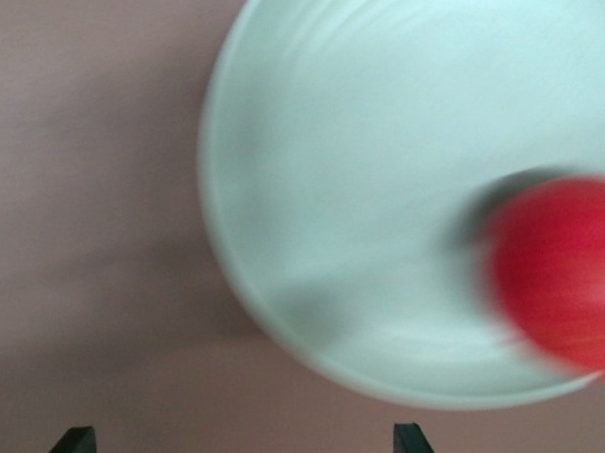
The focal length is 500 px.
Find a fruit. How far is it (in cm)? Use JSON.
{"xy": [595, 277], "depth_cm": 16.4}
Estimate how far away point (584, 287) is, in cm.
16.6
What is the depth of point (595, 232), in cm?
16.4
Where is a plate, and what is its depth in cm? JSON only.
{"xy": [352, 171], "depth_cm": 22.4}
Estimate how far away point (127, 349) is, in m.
0.287
